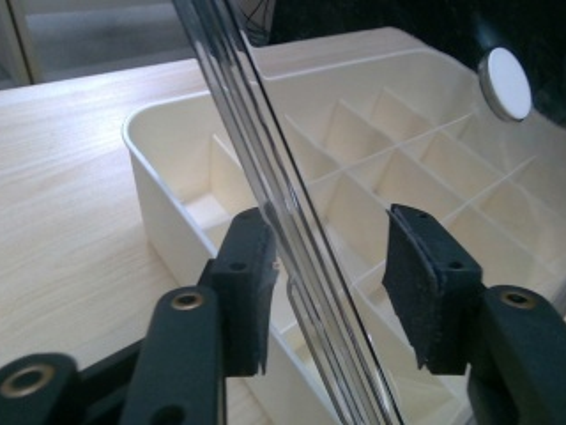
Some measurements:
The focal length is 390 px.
Verify: point (264, 282) has smaller depth from the camera than point (506, 332). no
How much further from the lens than point (542, 358) is point (142, 245)? 7.2 inches
I'm wondering how far point (110, 404) is from point (264, 282). 1.4 inches
So how far away from us is point (16, 394) in this picture? 2.1 inches
How far away from the viewer does point (259, 284) sit? 3.0 inches
Give me the depth of point (110, 404). 2.4 inches
